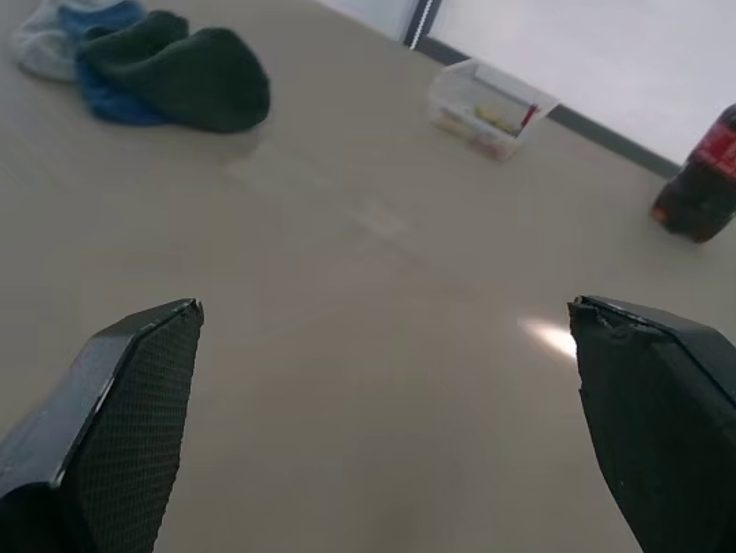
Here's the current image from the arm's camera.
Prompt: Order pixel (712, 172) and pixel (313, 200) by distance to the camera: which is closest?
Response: Pixel (313, 200) is in front.

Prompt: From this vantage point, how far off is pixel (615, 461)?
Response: Approximately 8.5 centimeters.

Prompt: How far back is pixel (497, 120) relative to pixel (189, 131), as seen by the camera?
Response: 16.1 centimeters.

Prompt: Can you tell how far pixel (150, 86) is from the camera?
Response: It's roughly 33.5 centimeters from the lens.

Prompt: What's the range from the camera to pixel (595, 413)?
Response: Depth: 9.2 centimeters.

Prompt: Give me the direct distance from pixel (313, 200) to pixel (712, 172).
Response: I'd say 35.2 centimeters.

